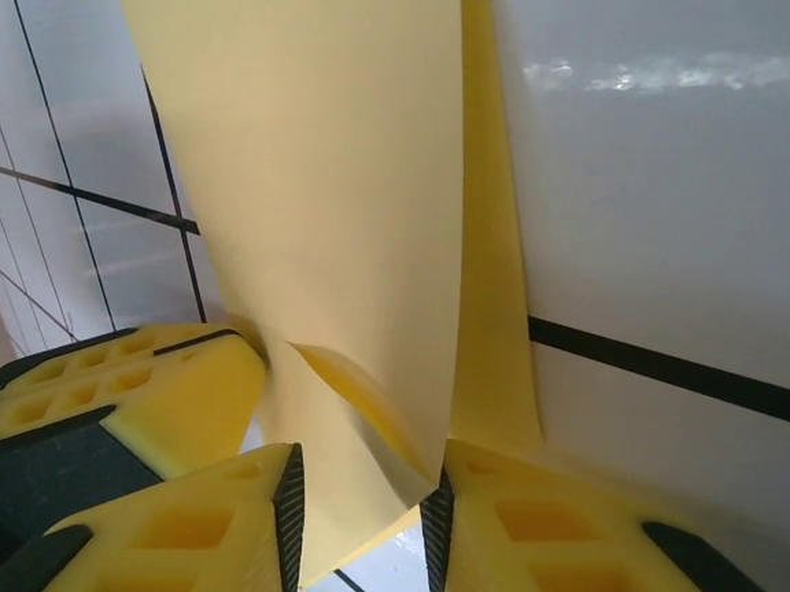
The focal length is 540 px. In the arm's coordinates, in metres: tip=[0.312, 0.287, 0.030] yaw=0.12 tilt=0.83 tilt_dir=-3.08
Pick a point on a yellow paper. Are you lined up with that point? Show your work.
Yellow paper: at (301, 54)
Going straight down, the gripper lands at: (407, 437)
Offset right in the picture ≈ -0.028 m
Offset up in the picture ≈ 0.065 m
Picture right, in the arm's axes = (cos(yaw), sin(yaw)) = (cos(0.12), sin(0.12)) = (0.993, 0.120)
Picture up, in the arm's axes = (-sin(yaw), cos(yaw)) = (-0.120, 0.993)
Move = offset right · picture right + offset up · picture up = -0.028 · (0.993, 0.120) + 0.065 · (-0.120, 0.993) = (-0.036, 0.061) m
New position = tip + move = (0.312, 0.287) + (-0.036, 0.061) = (0.276, 0.348) m
Distance to move = √((-0.036)² + 0.061²) = 0.071 m
Lined up (within 0.02 m)? 0.071 ≥ 0.02, so no
